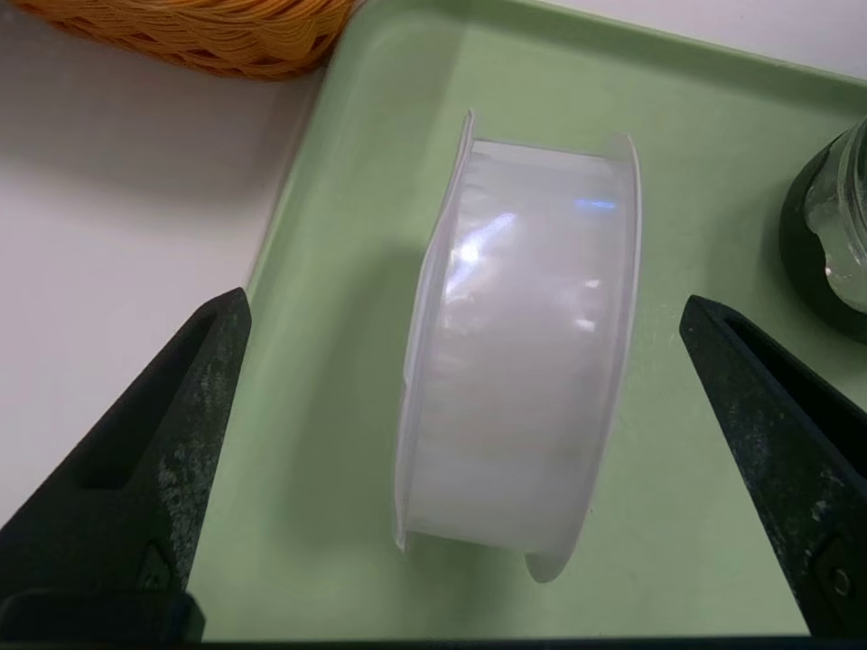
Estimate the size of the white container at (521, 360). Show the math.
Actual span ≈ 8.2 cm
Edges: (483, 544), (552, 149)
Apparent span = √((552 − 483)² + (544 − 149)²) = 401 px
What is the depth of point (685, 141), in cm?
21.4
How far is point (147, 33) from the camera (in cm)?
19.5
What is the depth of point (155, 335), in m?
0.205
